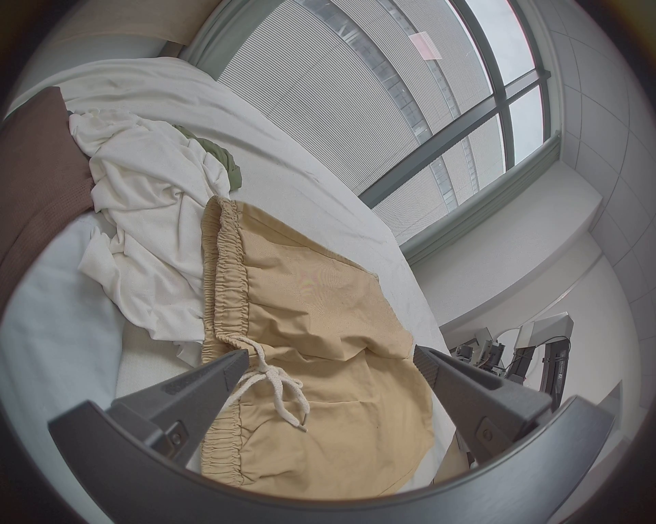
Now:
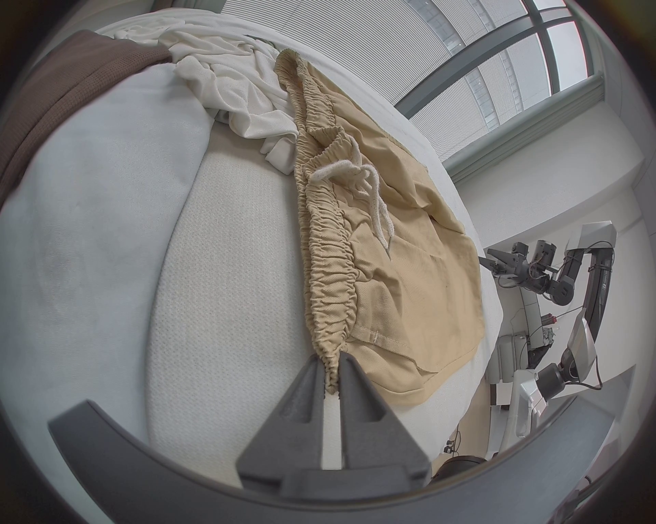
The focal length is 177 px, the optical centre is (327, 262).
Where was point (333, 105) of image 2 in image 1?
[249, 290]
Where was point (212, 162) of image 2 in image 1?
[128, 364]
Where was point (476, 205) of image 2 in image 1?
[434, 284]
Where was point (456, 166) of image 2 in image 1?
[415, 247]
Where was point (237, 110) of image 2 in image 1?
[140, 323]
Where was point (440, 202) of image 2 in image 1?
[376, 343]
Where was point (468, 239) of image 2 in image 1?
[411, 361]
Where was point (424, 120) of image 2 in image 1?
[386, 209]
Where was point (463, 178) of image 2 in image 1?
[422, 258]
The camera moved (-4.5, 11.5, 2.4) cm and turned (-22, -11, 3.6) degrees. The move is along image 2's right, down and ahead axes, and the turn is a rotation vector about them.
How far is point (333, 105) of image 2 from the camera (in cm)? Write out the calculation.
Match in image 1: (249, 290)
Lens distortion: too large to triangulate
Estimated depth ≈ 13.1 cm
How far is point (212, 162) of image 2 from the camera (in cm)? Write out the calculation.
Match in image 1: (128, 364)
Lens distortion: too large to triangulate
Estimated depth ≈ 9.7 cm
